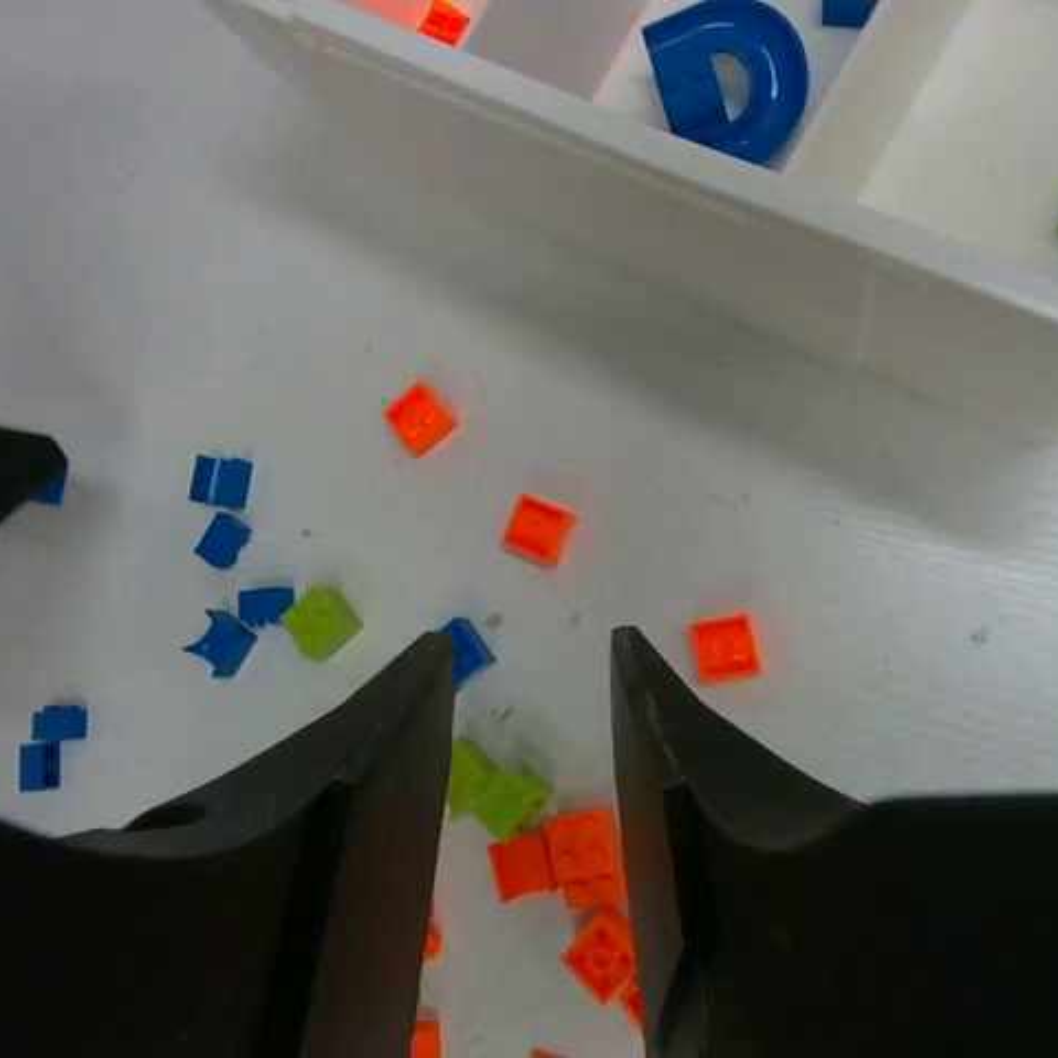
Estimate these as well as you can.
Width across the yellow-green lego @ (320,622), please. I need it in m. It measures about 0.019 metres.
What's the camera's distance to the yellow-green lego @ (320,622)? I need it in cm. Roughly 25.6 centimetres from the viewpoint.
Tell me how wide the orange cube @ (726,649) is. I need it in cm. 1.6 centimetres wide.
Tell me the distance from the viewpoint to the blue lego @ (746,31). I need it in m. It's roughly 0.232 metres from the lens.
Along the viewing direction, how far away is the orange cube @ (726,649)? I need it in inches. The depth is 8.9 inches.
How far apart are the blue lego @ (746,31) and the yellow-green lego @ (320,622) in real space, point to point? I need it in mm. Roughly 202 millimetres.
